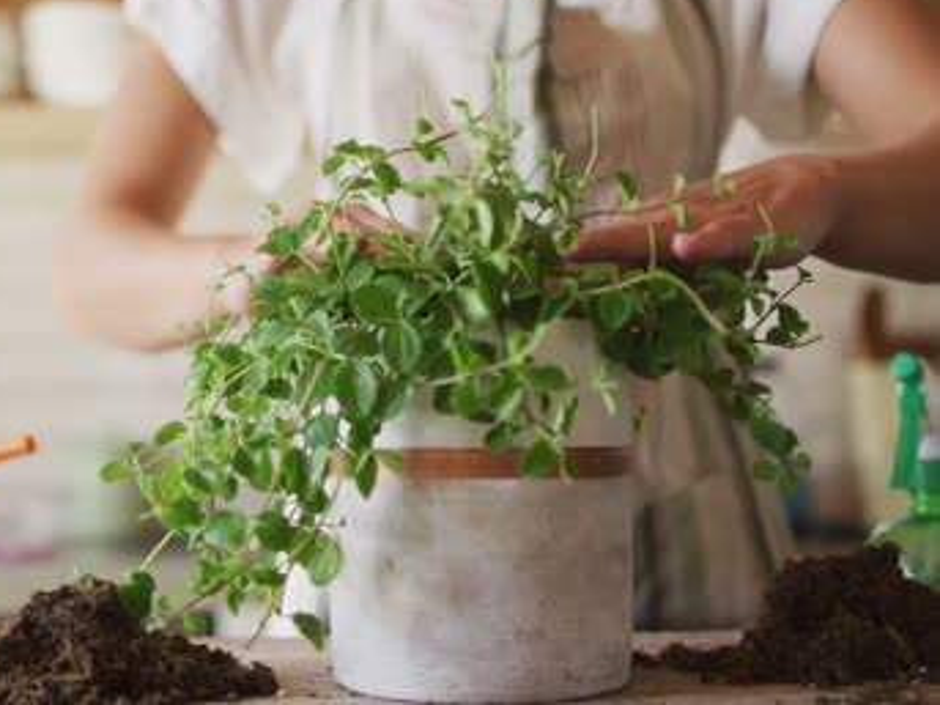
### What's nearer the camera in this picture, the green spray bottle nozzle or the green leafy plant located at (437, 349)?
the green leafy plant

### Can you estimate how far the green spray bottle nozzle located at (908, 421) is from the green leafy plant located at (437, 349)? In m, please.
about 0.45m

### Let me know the length of the green leafy plant located at (437, 349). In m, please.
about 0.40m

### how long is the green spray bottle nozzle
In m, please.
about 0.09m

